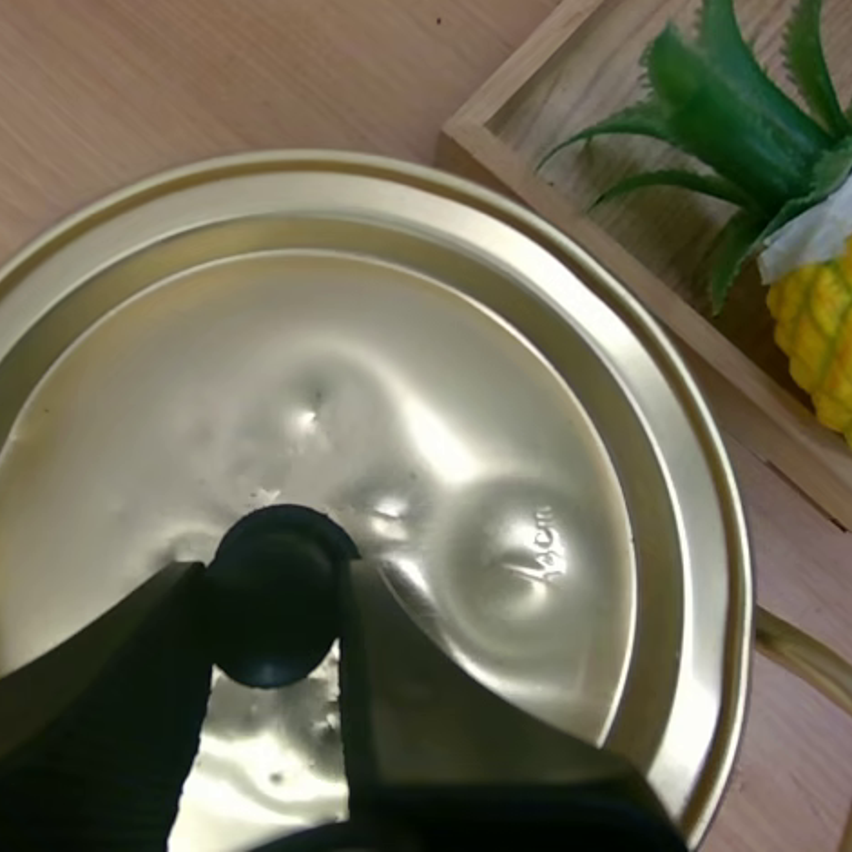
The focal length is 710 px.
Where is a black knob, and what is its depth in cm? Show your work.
Position in the image: (278, 590)
Edge pixels: (250, 685), (295, 504)
Size in the image = √((295 - 250)² + (685 - 504)²) = 187 px
True size ≈ 3.3 cm
Distance = focal length × true size / size in the image = 710 × 3.3 / 187 = 12.5 cm
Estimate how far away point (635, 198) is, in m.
0.201
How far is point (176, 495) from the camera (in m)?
0.138
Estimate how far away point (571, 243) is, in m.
0.137
